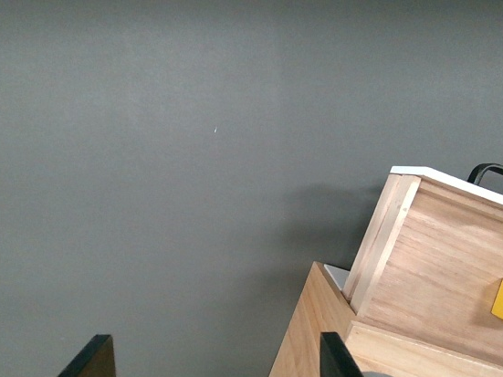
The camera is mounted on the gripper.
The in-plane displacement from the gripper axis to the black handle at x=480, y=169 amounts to 27.5cm right and 10.2cm up.
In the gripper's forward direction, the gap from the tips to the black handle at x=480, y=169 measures 23.5cm.
